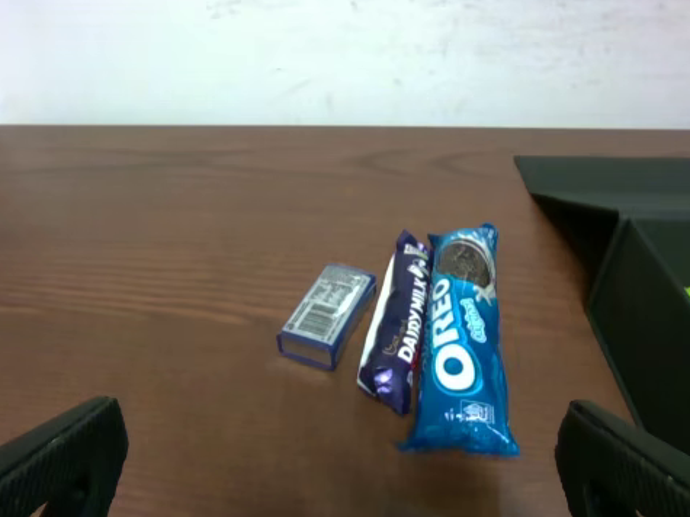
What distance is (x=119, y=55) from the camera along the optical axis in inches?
23.69

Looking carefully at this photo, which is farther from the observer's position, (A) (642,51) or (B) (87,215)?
(A) (642,51)

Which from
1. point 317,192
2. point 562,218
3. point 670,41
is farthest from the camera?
point 670,41

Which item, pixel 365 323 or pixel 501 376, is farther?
pixel 365 323

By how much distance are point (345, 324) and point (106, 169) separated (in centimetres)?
38.3

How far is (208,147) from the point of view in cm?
57.0

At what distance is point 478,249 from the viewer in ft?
1.073

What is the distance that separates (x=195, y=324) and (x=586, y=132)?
20.06 inches

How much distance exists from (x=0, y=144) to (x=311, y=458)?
23.68 inches

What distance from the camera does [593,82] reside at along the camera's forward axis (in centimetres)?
56.8

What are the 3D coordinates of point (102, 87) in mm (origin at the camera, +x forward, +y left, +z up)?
(629, 328, 231)

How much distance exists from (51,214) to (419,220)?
357 millimetres

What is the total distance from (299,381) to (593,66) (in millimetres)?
515

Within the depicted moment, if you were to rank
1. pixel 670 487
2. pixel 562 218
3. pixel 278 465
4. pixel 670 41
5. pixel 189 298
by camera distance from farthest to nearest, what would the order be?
pixel 670 41
pixel 562 218
pixel 189 298
pixel 278 465
pixel 670 487

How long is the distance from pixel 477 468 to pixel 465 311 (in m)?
0.086

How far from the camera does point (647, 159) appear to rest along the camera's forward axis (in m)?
0.515

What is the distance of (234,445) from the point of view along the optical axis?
0.855 ft

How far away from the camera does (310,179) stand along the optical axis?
49.7 centimetres

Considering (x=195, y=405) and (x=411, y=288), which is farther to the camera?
(x=411, y=288)

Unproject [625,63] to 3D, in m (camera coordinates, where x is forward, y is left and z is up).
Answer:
(0.552, -0.328, 0.229)

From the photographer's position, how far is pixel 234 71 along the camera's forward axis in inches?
23.61

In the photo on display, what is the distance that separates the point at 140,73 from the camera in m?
0.613

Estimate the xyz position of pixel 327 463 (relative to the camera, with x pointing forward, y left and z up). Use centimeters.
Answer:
(25.2, 0.9, -11.0)
